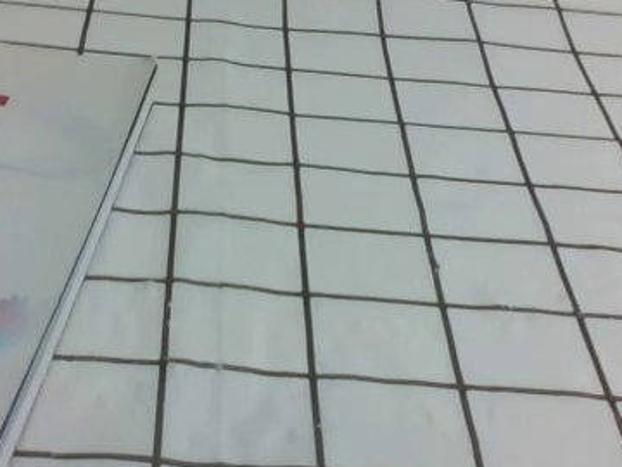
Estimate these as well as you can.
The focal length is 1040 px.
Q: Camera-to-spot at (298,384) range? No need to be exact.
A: 13 in
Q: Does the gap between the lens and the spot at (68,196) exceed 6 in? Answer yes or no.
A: yes
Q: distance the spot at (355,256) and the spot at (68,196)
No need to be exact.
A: 4 in
